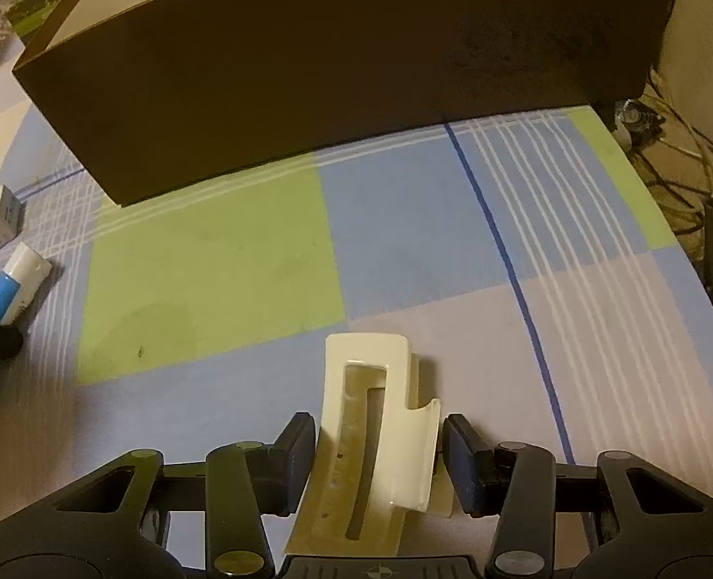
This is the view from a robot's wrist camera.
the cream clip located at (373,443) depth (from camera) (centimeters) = 15
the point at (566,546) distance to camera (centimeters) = 13
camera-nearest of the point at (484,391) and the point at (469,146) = point at (484,391)
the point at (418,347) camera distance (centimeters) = 20
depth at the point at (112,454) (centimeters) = 20
